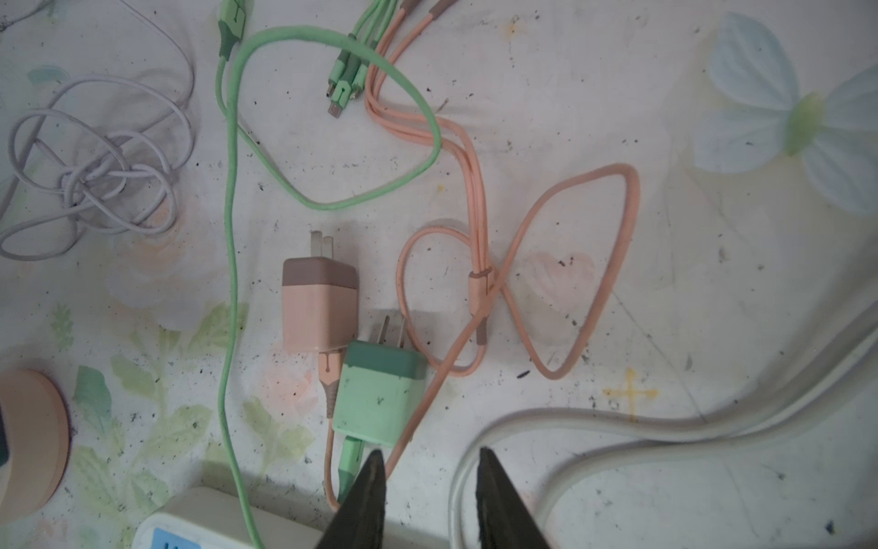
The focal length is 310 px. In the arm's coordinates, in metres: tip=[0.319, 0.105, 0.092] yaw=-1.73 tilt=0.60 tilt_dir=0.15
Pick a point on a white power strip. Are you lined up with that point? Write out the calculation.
White power strip: at (199, 521)
Going straight down, the gripper lands at: (463, 396)
Gap right in the picture ≈ -0.150 m
Gap up in the picture ≈ -0.068 m
Picture right, in the arm's axes = (cos(yaw), sin(yaw)) = (cos(-1.73), sin(-1.73)) = (-0.159, -0.987)
Picture up, in the arm's axes = (-sin(yaw), cos(yaw)) = (0.987, -0.159)
Move = gap right × picture right + gap up × picture up = -0.150 × (-0.159, -0.987) + (-0.068) × (0.987, -0.159) = (-0.043, 0.159) m
New position = tip + move = (0.319, 0.105) + (-0.043, 0.159) = (0.276, 0.264) m
Length of the move = √((-0.043)² + 0.159²) = 0.165 m
Lined up (within 0.02 m)? 0.165 ≥ 0.02, so no
